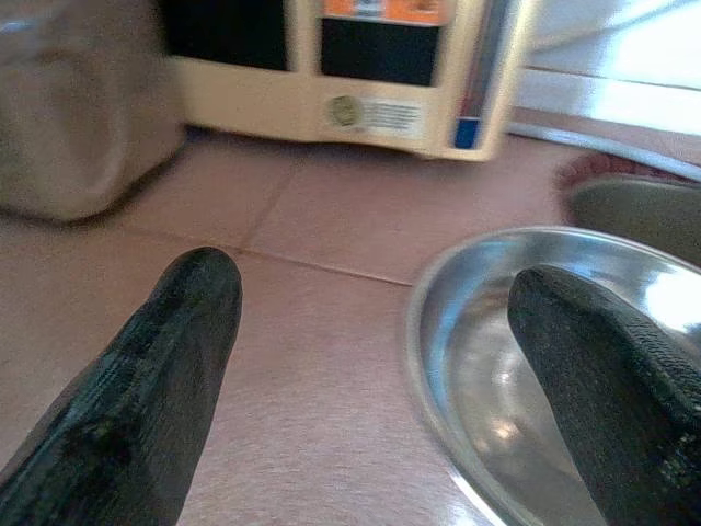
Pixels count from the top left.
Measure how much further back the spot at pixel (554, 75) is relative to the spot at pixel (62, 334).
Approximately 0.202 m.

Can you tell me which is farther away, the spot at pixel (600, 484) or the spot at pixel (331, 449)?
Farther: the spot at pixel (331, 449)

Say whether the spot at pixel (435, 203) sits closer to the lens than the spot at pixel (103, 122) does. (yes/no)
no

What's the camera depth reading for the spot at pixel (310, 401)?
Approximately 0.185 m.

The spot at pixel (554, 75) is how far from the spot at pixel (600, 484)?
0.418 m or so.

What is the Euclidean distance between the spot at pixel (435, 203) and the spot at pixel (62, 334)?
Looks like 0.222 m.

